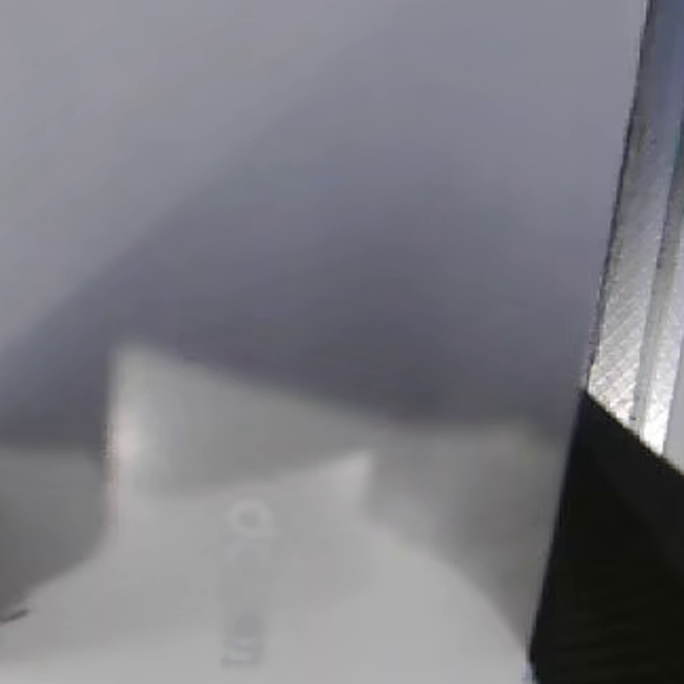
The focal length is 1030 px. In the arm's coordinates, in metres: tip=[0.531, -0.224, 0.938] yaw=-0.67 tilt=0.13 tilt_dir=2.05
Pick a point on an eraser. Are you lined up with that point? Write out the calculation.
Eraser: pixel (252, 237)
Going straight down, the gripper lands at: (246, 434)
Gap right in the image ≈ 0.001 m
Gap up in the image ≈ 0.029 m
Image right, in the arm's axes = (cos(yaw), sin(yaw)) = (cos(-0.67), sin(-0.67)) = (0.784, -0.621)
Image up, in the arm's axes = (-sin(yaw), cos(yaw)) = (0.621, 0.784)
Move = gap right × image right + gap up × image up = 0.001 × (0.784, -0.621) + 0.029 × (0.621, 0.784) = (0.019, 0.022) m
New position = tip + move = (0.531, -0.224) + (0.019, 0.022) = (0.550, -0.202) m
Distance to move = √(0.019² + 0.022²) = 0.029 m
Lined up (within 0.02 m)? 0.029 ≥ 0.02, so no
